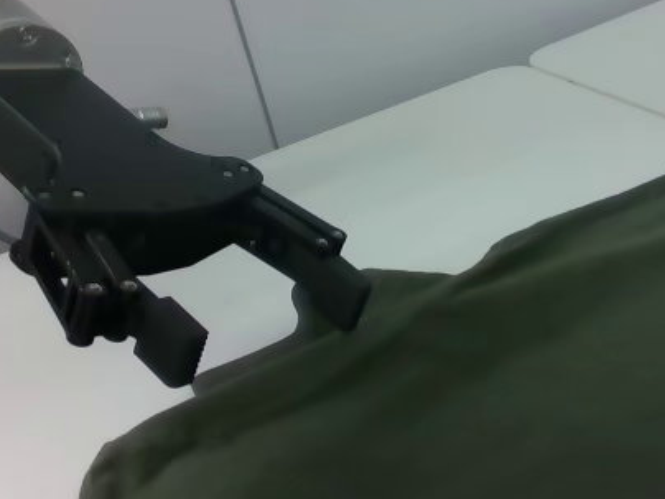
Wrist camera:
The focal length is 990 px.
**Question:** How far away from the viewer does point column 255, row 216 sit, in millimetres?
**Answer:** The camera is 347 mm from point column 255, row 216.

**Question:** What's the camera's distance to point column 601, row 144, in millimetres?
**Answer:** 639 mm, roughly.

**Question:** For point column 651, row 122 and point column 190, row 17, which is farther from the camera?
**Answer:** Point column 190, row 17 lies farther out.

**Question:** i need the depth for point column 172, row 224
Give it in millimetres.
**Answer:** The depth is 326 mm.

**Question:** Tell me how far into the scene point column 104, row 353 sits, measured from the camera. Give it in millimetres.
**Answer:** I'd say 566 mm.

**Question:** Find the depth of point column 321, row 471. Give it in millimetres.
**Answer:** I'd estimate 432 mm.

